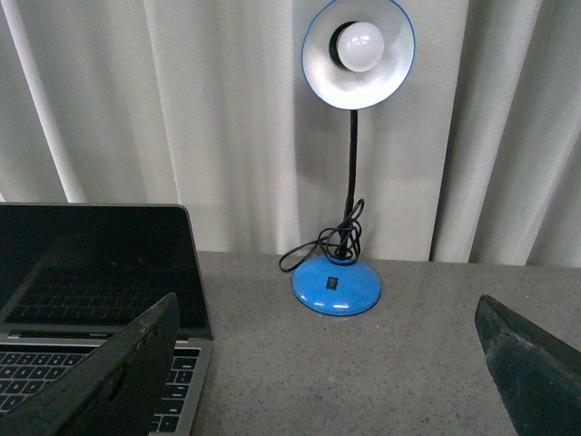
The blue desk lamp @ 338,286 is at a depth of 52.9 centimeters.
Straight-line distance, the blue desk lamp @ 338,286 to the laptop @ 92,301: 32.1 centimeters.
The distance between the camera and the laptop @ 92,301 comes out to 42.3 centimeters.
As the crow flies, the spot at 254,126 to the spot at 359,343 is 35.4 centimeters.
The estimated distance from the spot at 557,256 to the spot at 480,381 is 33.7 centimeters.
